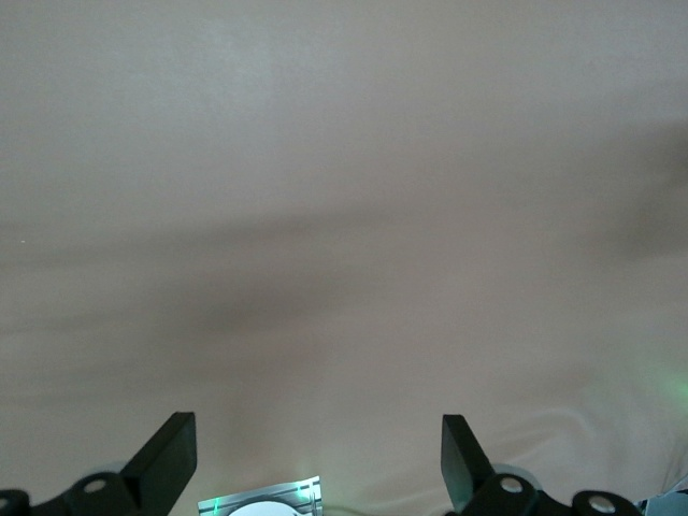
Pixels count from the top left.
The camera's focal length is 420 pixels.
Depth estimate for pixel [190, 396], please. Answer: 605 millimetres
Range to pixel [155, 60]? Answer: 472 millimetres
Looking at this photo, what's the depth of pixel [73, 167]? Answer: 485 millimetres
